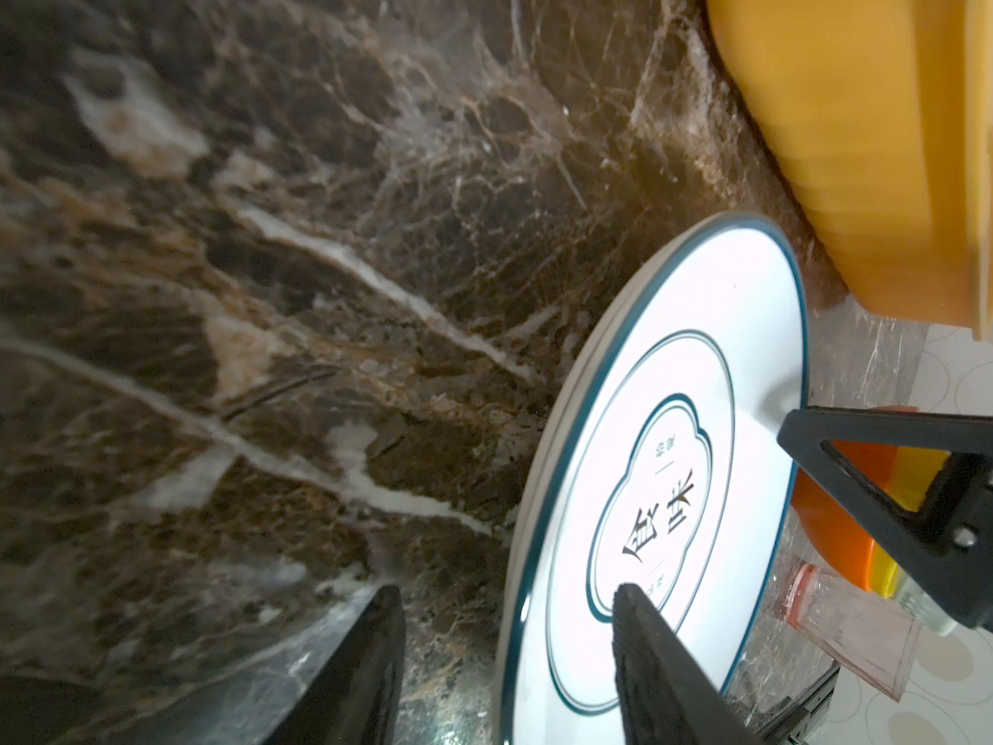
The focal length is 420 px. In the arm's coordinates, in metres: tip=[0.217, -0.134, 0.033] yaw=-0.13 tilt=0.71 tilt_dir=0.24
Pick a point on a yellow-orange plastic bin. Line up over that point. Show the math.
Yellow-orange plastic bin: pixel (898, 97)
Going straight down, the gripper lands at: (502, 614)
Gap right in the picture ≈ 0.128 m
Gap up in the picture ≈ 0.118 m
Picture right, in the arm's axes = (cos(yaw), sin(yaw)) = (cos(-0.13), sin(-0.13)) = (0.992, -0.130)
Picture up, in the arm's axes = (-sin(yaw), cos(yaw)) = (0.130, 0.992)
Move = gap right × picture right + gap up × picture up = 0.128 × (0.992, -0.130) + 0.118 × (0.130, 0.992) = (0.142, 0.100) m
Goal = tip + move = (0.217, -0.134) + (0.142, 0.100) = (0.359, -0.034) m
Distance to move = √(0.142² + 0.100²) = 0.174 m
Lined up before moving (within 0.02 m)? 0.174 ≥ 0.02, so no
